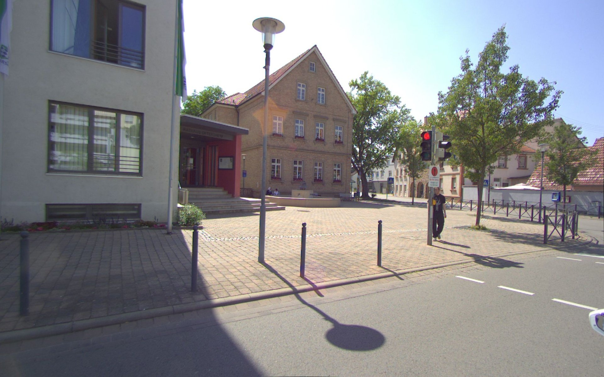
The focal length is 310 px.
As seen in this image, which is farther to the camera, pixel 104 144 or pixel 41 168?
pixel 104 144

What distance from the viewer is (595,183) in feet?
99.6

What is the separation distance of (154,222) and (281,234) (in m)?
3.87

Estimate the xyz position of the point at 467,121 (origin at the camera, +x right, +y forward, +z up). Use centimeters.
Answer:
(697, 1318, 286)

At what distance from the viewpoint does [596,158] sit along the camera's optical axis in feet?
104

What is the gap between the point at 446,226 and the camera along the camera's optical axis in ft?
42.6

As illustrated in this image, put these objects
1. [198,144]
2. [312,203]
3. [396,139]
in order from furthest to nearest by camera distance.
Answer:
[396,139], [312,203], [198,144]

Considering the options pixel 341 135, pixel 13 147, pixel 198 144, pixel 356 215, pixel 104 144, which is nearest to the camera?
pixel 13 147

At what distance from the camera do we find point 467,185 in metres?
41.1

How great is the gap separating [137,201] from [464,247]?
32.4 ft

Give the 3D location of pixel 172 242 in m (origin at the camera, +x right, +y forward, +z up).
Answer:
(-3.09, 7.25, -1.16)

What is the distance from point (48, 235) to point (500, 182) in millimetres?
49991

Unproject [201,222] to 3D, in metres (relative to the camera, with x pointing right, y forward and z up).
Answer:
(-3.48, 10.44, -1.02)

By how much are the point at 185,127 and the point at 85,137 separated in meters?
6.41

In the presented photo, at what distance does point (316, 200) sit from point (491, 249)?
14921 mm

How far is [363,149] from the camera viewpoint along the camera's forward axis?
1784 inches

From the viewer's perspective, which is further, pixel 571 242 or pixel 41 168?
pixel 571 242

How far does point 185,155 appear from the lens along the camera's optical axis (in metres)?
18.1

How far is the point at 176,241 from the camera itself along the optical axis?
7348 mm

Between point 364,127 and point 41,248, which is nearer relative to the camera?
point 41,248

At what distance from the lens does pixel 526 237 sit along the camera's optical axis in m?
10.5

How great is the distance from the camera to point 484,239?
32.1 ft

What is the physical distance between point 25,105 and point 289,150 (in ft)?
78.6
